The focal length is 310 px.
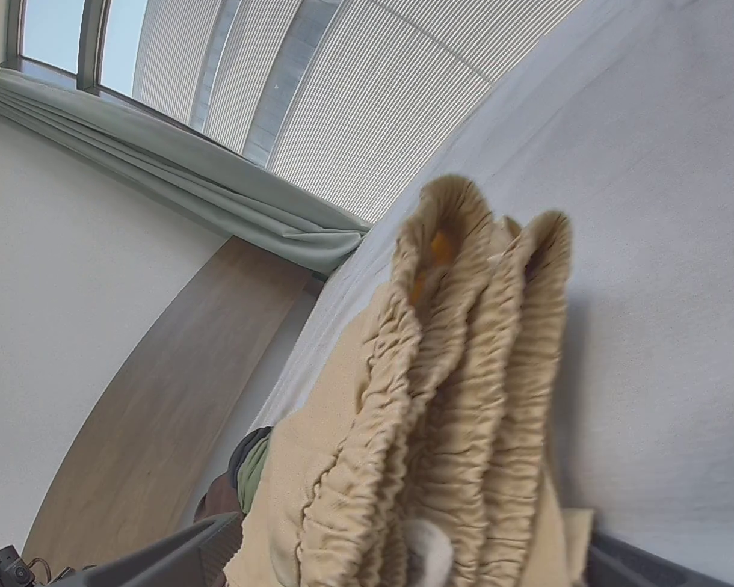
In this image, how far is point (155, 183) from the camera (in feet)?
3.855

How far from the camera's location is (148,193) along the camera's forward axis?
4.214ft

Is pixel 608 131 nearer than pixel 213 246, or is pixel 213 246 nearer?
pixel 608 131

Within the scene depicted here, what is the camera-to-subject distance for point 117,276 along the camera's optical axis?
3.366ft

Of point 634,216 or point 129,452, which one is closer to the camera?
point 634,216

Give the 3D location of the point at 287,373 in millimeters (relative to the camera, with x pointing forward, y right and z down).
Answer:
(811, -217, 209)

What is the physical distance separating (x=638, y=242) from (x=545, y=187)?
9.9cm

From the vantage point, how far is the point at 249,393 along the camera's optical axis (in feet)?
3.212

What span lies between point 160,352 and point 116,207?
77.7 cm

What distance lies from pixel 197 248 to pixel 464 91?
1.151 m

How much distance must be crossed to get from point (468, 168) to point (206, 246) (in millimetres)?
1211

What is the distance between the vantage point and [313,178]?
1.206 meters

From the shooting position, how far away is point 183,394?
0.876 meters

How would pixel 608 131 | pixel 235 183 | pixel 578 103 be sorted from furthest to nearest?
pixel 235 183 > pixel 578 103 > pixel 608 131

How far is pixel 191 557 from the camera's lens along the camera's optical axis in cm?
5.2

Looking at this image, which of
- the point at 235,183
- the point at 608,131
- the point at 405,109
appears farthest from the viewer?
the point at 235,183

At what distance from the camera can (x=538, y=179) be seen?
19.0 cm

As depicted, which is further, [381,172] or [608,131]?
[381,172]

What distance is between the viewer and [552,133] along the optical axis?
214mm

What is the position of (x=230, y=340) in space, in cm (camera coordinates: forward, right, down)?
(105.9, -48.9, 15.2)

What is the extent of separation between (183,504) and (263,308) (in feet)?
2.432

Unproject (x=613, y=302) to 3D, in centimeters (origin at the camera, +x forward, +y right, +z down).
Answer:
(8.7, 8.1, -0.1)

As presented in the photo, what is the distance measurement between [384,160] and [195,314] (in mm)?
865
